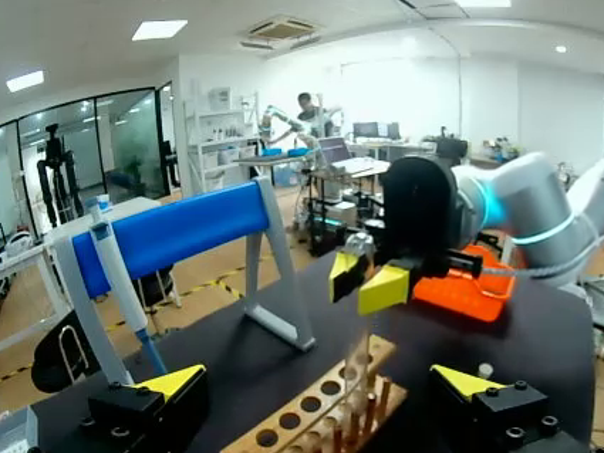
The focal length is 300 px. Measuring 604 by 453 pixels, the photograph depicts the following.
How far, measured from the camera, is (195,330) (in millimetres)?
526

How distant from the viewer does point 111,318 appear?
5.988 ft

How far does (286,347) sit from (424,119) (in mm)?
5416

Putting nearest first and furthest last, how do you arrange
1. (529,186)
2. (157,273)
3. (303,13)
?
(529,186)
(157,273)
(303,13)

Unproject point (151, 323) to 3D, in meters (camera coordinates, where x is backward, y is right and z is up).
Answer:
(-1.812, -1.043, -0.633)

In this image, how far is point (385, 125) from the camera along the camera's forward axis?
545.4cm

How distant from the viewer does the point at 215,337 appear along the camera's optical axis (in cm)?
50.6

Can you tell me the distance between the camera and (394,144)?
16.833 feet

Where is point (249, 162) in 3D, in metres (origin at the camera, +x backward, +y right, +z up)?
(-3.410, -0.606, 0.745)

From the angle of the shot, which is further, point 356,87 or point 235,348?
point 356,87

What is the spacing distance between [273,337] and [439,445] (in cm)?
32.8

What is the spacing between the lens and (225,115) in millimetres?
4645

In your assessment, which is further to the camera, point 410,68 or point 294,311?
point 410,68

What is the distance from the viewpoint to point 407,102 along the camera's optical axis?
5.074 m

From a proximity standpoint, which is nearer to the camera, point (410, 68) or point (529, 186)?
point (529, 186)

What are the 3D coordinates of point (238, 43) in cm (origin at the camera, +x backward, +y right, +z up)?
(-407.7, -102.7, 292.8)

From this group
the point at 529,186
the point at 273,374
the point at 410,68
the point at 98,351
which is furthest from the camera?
the point at 410,68

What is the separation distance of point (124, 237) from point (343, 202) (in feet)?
9.380

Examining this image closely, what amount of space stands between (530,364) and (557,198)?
0.929 feet

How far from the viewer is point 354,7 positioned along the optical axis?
2.910 metres

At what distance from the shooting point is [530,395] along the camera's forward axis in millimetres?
59

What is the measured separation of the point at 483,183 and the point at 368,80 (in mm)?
5977

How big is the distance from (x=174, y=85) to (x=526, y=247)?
5.282m
